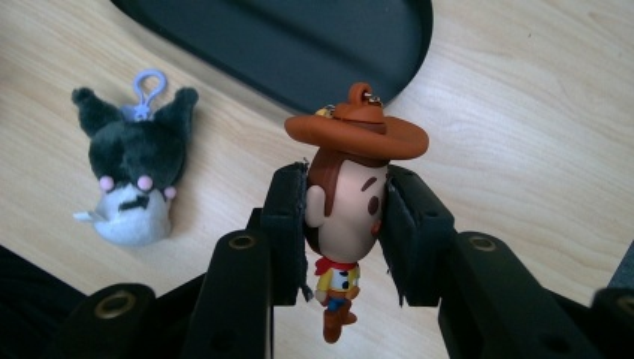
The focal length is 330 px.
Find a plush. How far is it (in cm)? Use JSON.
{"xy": [139, 138], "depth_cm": 24.3}
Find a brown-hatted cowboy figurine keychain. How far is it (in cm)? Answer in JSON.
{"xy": [362, 138], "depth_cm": 8.2}
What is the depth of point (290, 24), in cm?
28.2
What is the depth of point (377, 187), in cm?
9.2
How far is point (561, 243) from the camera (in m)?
0.273
